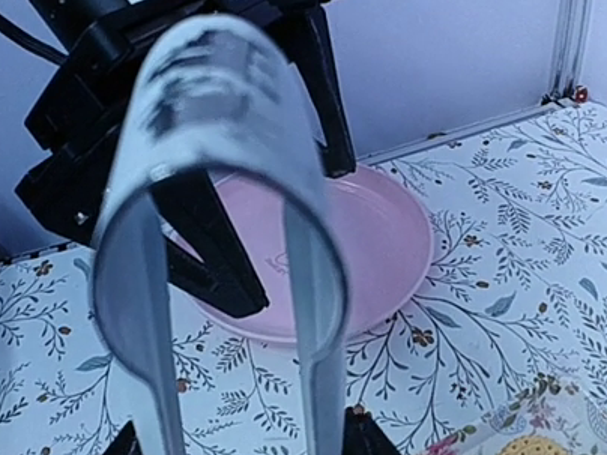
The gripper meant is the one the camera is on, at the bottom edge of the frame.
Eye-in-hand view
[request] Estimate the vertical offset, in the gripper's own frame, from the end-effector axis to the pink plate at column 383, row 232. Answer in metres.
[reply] 0.121 m down
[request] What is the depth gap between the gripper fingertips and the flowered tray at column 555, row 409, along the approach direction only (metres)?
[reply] 0.105 m
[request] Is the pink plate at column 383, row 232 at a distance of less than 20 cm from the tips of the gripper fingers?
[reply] no
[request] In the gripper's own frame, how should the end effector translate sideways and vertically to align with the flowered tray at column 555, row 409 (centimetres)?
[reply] 19.3 cm to the right / 15.0 cm down
